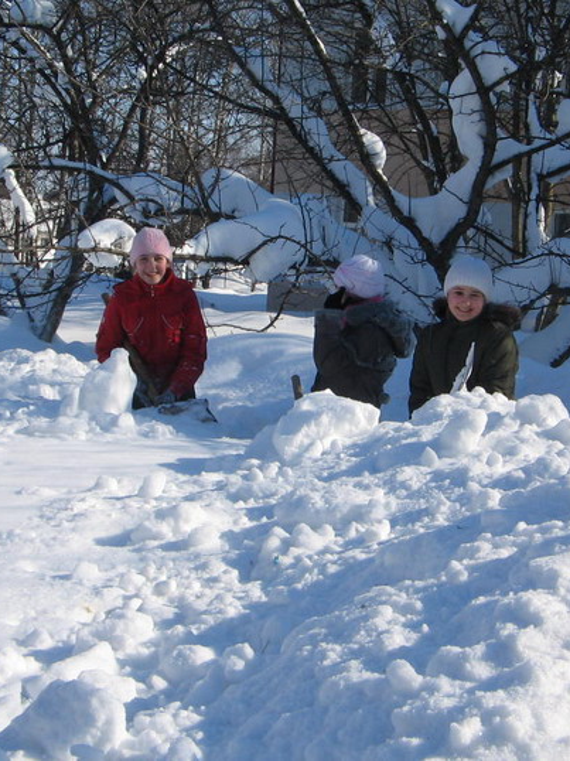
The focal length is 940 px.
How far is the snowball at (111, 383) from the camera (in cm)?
427.3
